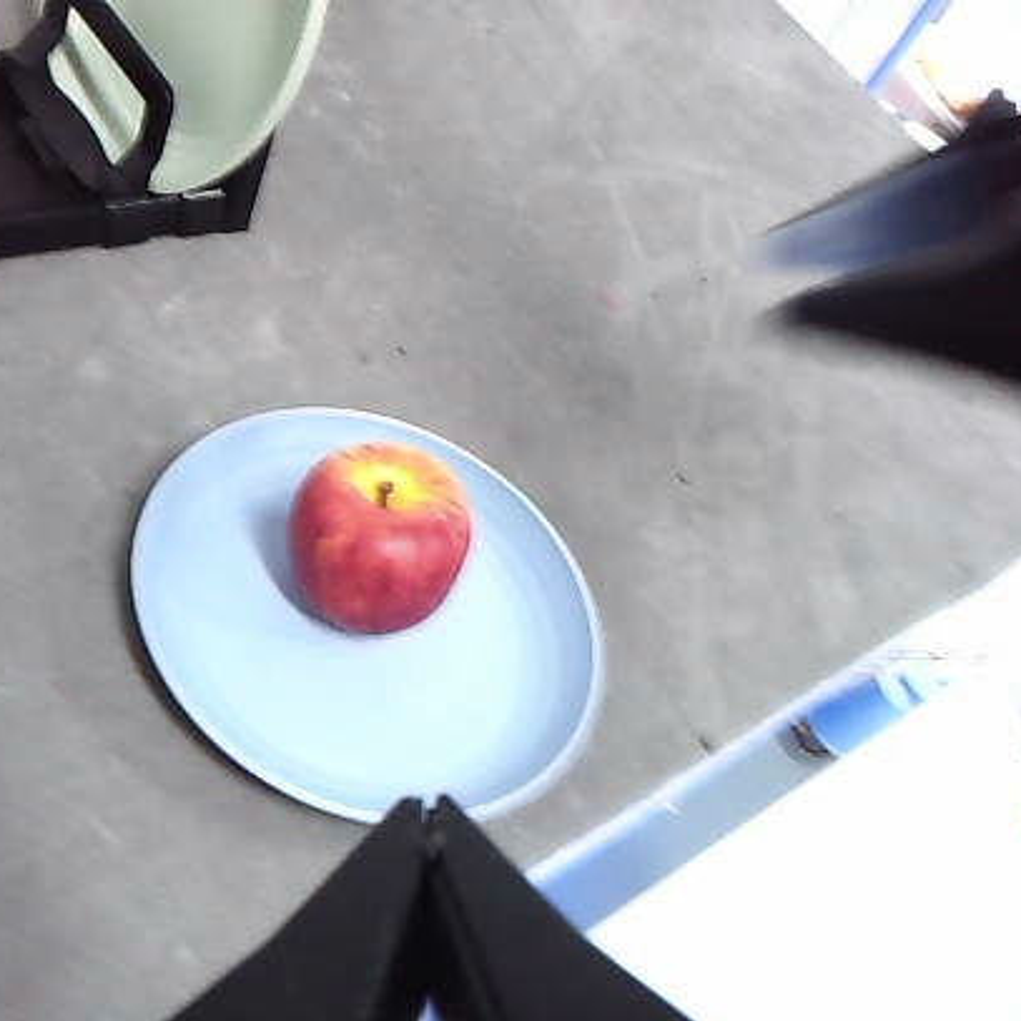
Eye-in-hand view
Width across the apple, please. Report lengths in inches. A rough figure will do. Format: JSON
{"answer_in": 3}
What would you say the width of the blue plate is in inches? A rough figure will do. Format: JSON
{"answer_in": 8}
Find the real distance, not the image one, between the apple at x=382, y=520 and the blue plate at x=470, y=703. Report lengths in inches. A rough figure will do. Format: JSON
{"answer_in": 3}
